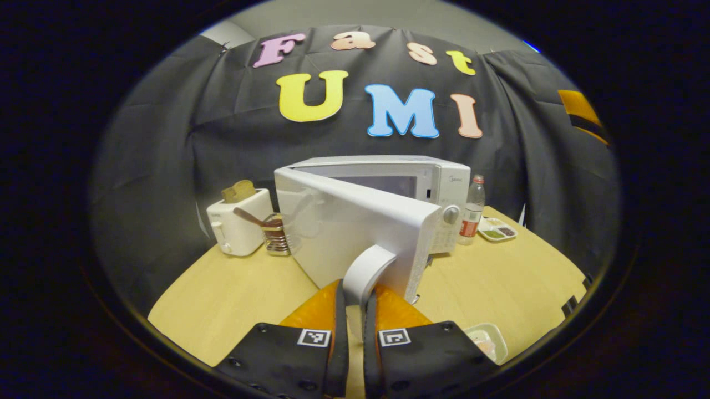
The camera sees the white boxy microwave oven at (x=388, y=205) at a depth of 12 cm.
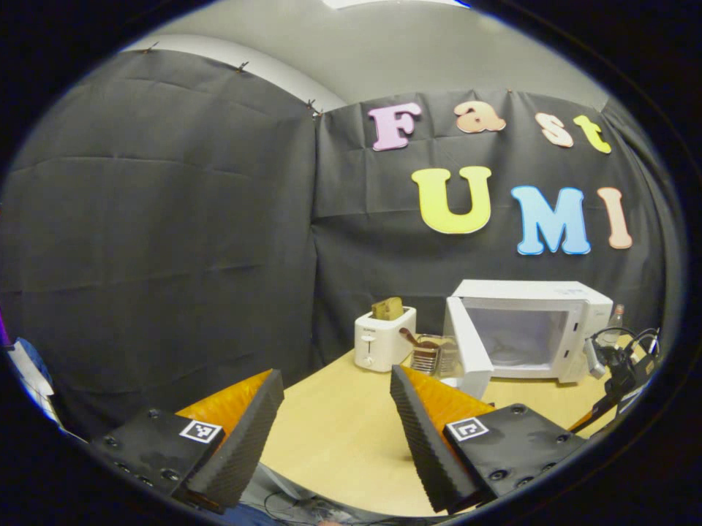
The camera sees point (x=208, y=112) at a depth of 59 cm.
